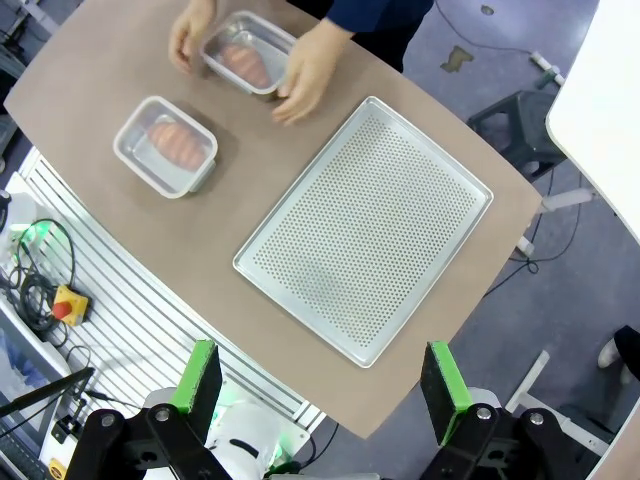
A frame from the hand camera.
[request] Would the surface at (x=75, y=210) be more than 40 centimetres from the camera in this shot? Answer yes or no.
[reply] yes
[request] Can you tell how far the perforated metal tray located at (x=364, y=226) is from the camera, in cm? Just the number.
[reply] 63.4
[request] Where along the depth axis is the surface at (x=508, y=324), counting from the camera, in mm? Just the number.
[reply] 1513
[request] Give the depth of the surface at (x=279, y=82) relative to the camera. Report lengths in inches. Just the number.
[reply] 23.2
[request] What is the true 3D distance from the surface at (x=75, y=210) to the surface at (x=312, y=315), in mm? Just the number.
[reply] 653
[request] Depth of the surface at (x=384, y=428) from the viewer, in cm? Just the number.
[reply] 149.4
